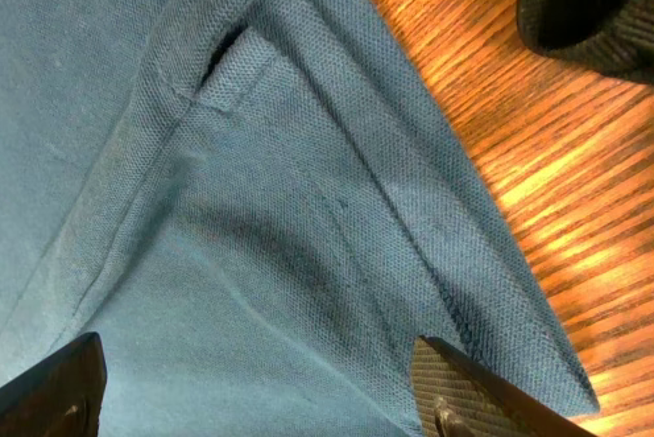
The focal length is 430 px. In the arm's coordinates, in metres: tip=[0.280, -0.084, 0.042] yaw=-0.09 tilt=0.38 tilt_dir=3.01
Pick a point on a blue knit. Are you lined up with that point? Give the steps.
Blue knit: pixel (244, 226)
Spot straight below the gripper: (324, 252)
Offset right in the picture ≈ -0.027 m
Offset up in the picture ≈ 0.003 m
Picture right, in the arm's axes = (cos(yaw), sin(yaw)) = (cos(-0.09), sin(-0.09)) = (0.996, -0.090)
Picture up, in the arm's axes = (-sin(yaw), cos(yaw)) = (0.090, 0.996)
Move = offset right * picture right + offset up * picture up = -0.027 * (0.996, -0.090) + 0.003 * (0.090, 0.996) = (-0.027, 0.005) m
Target = tip + move = (0.280, -0.084) + (-0.027, 0.005) = (0.253, -0.079) m
Distance to move = sqrt((-0.027)^2 + 0.005^2) = 0.027 m
Lined up (within 0.02 m)? 0.027 >= 0.02, so no
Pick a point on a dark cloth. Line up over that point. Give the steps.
Dark cloth: pixel (613, 9)
Spot straight below the gripper: (324, 252)
Offset right in the picture ≈ 0.054 m
Offset up in the picture ≈ 0.070 m
Picture right, in the arm's axes = (cos(yaw), sin(yaw)) = (cos(-0.09), sin(-0.09)) = (0.996, -0.090)
Picture up, in the arm's axes = (-sin(yaw), cos(yaw)) = (0.090, 0.996)
Move = offset right * picture right + offset up * picture up = 0.054 * (0.996, -0.090) + 0.070 * (0.090, 0.996) = (0.060, 0.065) m
Target = tip + move = (0.280, -0.084) + (0.060, 0.065) = (0.340, -0.019) m
Distance to move = sqrt(0.060^2 + 0.065^2) = 0.088 m
Lined up before moving (within 0.02 m)? 0.088 >= 0.02, so no
